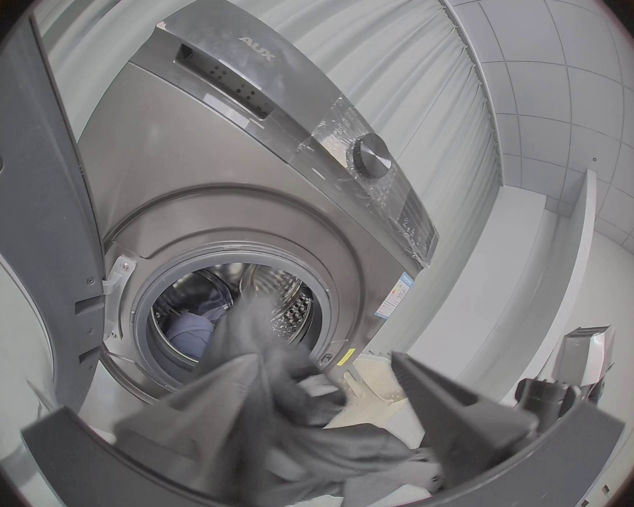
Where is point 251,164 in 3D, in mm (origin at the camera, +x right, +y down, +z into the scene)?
(-71, -97, 189)

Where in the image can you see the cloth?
[290,417]

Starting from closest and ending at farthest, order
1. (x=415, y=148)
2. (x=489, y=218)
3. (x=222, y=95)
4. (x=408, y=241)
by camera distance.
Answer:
(x=222, y=95), (x=408, y=241), (x=415, y=148), (x=489, y=218)

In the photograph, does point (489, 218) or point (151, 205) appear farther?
point (489, 218)

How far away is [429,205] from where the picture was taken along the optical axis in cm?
124.7

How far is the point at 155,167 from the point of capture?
146mm

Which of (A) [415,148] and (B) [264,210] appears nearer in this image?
(B) [264,210]

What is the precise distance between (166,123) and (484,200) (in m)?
2.558

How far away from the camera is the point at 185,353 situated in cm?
31.1

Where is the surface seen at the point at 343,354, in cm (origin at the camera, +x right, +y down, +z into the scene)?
(6.2, 23.5, 40.3)

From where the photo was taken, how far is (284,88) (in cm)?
16.4

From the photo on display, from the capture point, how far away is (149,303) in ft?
0.616

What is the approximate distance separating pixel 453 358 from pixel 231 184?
2553 millimetres

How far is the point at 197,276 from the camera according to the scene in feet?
1.607

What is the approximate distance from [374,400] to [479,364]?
2002mm

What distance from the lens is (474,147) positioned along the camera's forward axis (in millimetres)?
1263

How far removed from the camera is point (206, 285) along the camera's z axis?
521 mm

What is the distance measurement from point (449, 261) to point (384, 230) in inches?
73.88
